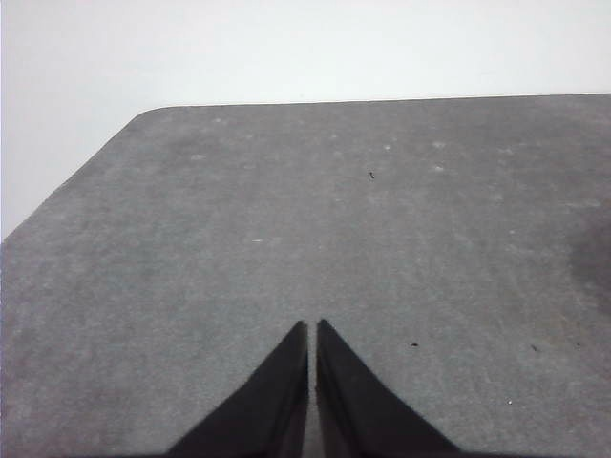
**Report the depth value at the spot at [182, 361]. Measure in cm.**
Approximately 26.6 cm

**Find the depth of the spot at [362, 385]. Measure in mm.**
Approximately 85 mm

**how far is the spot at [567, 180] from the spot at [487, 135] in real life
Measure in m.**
Approximately 0.140 m

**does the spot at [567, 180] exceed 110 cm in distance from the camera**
Nope

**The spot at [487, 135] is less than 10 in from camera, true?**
Nope

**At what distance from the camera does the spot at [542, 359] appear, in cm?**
Approximately 25.9 cm

